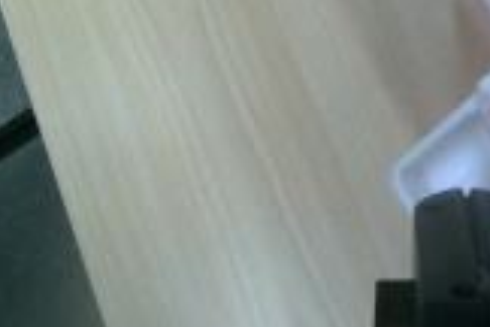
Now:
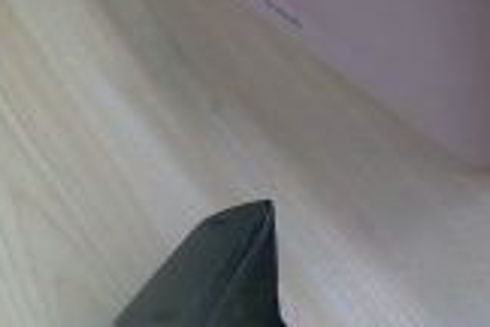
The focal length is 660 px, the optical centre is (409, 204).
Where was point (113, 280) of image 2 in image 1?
out of view
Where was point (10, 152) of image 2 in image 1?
[288, 262]
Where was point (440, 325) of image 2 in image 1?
out of view
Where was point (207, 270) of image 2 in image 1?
on the gripper
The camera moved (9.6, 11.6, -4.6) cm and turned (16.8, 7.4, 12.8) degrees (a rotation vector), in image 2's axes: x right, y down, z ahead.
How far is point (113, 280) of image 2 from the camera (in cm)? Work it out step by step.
Same point in image 1: out of view, so can't triangulate
Estimated depth ≈ 22.7 cm
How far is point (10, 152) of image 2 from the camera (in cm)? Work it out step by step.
Same point in image 1: (288, 262)
Lens distortion: small
Without the rotation = (288, 262) rotated by (-16.8, -7.4, -12.8) degrees = (225, 512)
Shift in y = 512 − 152 = 360 px
Pixels from centre = 512 − 204 = 308 px
Depth = (focal length × move down − pixels from centre × move ahead) ÷ shift = (660 × 11.6 − 308 × (-4.6)) ÷ 360 = (7656 − (-1416.8)) ÷ 360 = 9072.8 ÷ 360 = 25.2 cm
